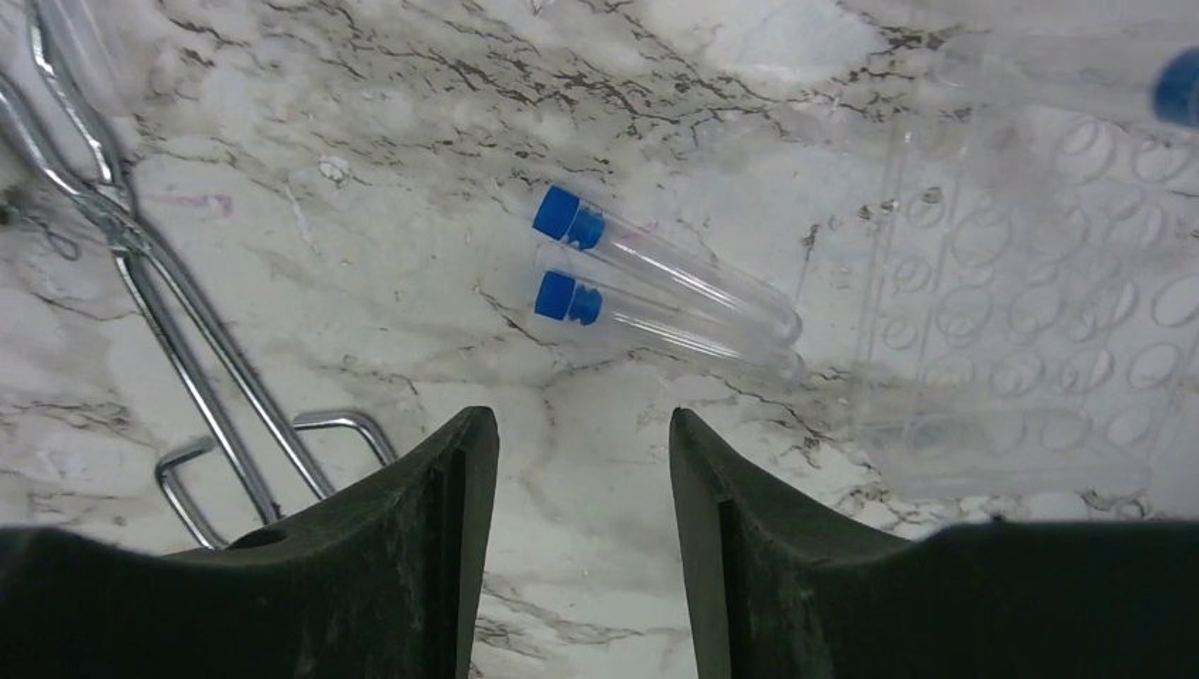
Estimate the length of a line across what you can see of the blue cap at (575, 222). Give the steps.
Real size ≈ 1.8 cm
Edges: (540, 205), (601, 235)
Size in the image = sqrt((601 - 540)^2 + (235 - 205)^2) = 68 px
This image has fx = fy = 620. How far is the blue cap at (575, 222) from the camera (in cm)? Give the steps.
Depth = focal length * real size / size in the image = 620 * 1.8 / 68 = 16.4 cm
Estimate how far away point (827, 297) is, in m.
0.18
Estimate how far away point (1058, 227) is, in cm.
17.9
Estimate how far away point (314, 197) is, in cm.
16.4
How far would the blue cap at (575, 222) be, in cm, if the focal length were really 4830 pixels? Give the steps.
Depth = focal length * real size / size in the image = 4830 * 1.8 / 68 = 127.9 cm
